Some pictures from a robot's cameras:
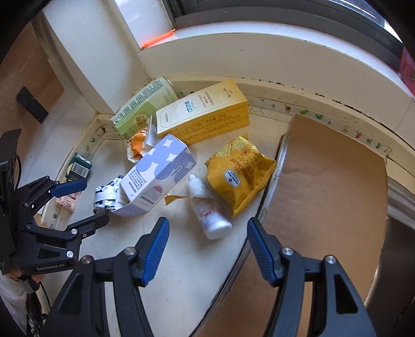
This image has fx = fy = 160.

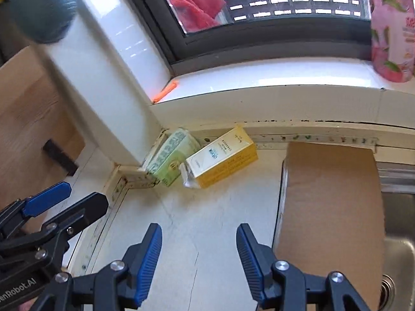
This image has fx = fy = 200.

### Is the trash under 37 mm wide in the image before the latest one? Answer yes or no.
No

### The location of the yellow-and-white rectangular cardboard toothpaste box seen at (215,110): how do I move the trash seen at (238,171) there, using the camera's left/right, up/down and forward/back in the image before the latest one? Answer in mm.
Left 17 mm / up 64 mm / forward 25 mm

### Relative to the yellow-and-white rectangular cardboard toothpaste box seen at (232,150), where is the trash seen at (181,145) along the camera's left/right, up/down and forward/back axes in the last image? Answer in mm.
Left 84 mm / up 18 mm / forward 57 mm

